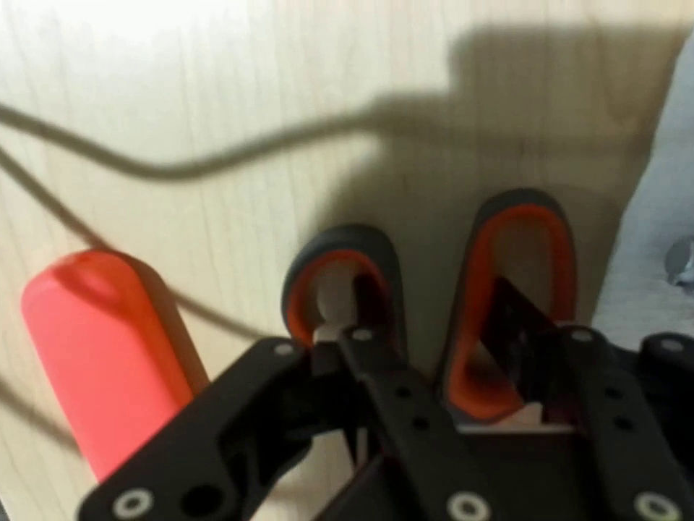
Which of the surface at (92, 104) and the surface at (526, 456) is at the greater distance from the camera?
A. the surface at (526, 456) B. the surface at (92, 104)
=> B.
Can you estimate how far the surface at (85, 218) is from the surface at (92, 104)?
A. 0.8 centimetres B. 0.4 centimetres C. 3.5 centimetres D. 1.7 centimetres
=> C.
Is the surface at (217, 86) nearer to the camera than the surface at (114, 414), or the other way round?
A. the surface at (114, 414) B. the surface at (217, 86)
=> B.
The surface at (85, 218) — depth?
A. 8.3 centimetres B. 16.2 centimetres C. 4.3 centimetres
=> B.
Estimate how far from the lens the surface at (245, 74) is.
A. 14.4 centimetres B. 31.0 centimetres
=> A.
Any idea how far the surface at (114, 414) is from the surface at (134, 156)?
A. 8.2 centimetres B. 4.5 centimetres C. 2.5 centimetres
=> A.
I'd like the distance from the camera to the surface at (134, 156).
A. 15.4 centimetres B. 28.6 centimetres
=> A.
